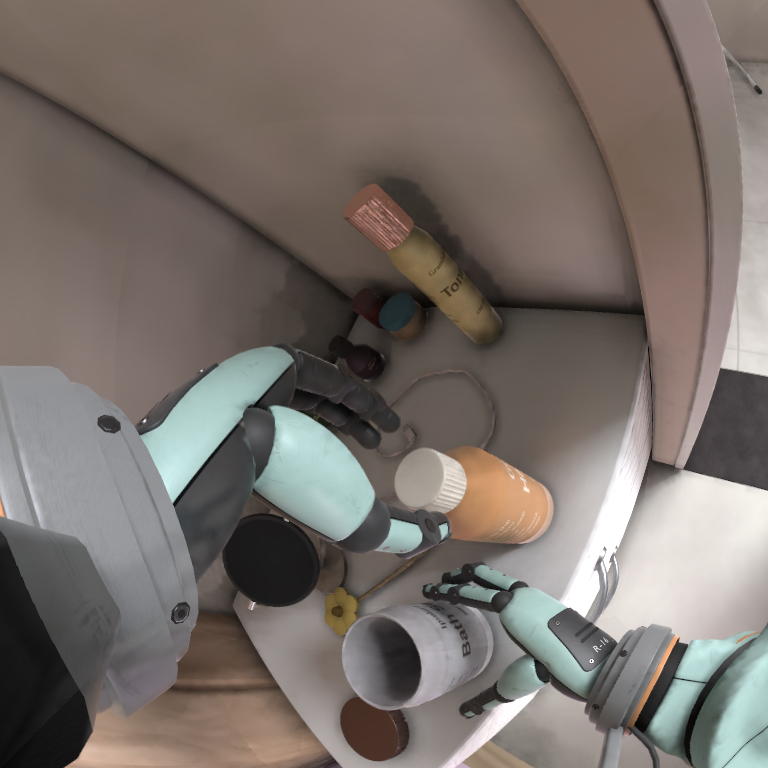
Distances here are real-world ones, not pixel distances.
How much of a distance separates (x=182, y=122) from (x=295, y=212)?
0.172m

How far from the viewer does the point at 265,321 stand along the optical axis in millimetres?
471

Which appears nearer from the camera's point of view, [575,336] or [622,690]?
[622,690]

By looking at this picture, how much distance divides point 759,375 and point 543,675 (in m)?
0.738

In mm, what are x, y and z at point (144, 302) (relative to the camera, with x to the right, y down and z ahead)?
(-307, -104, 356)

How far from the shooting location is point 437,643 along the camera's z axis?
0.568 feet

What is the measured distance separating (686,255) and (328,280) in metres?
0.478

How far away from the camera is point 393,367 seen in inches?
17.39

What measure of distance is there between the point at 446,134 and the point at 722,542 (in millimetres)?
740

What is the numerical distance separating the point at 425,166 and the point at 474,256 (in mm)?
111

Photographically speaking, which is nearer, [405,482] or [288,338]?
[405,482]

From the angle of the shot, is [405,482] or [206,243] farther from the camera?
[206,243]

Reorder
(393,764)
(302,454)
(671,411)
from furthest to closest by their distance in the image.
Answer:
1. (671,411)
2. (393,764)
3. (302,454)

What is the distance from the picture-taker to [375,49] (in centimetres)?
13.2

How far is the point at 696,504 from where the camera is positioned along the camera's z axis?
418 millimetres

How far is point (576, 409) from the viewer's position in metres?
0.257

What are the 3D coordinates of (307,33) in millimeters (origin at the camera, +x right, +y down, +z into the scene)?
(-47, -214, 127)

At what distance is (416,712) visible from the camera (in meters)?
0.214

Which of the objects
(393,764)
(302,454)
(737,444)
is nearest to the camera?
(302,454)

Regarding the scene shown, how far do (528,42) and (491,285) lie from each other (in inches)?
10.14

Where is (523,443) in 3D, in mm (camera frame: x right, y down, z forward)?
(122, 52, 280)

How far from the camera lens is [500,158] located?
184mm

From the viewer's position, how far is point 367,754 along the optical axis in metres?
0.196
